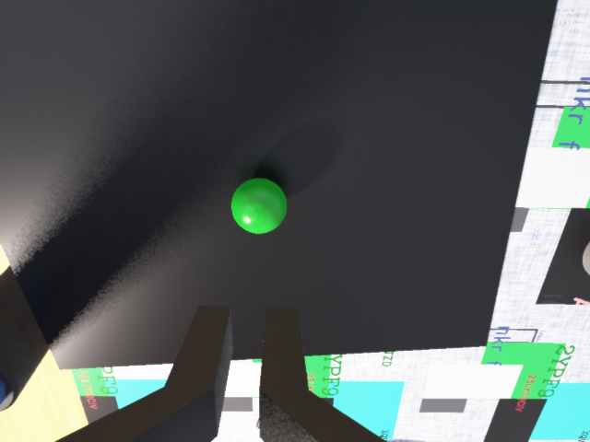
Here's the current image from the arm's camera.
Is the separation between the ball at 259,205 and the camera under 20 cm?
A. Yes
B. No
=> B. No
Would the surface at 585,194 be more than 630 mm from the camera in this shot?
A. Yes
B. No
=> B. No
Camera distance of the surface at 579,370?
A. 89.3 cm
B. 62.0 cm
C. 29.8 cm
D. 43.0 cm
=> D. 43.0 cm
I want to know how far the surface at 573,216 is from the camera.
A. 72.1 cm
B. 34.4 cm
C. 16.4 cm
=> B. 34.4 cm
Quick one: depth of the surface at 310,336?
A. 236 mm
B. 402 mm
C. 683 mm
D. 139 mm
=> B. 402 mm
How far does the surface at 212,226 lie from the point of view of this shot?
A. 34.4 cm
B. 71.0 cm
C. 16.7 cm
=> A. 34.4 cm
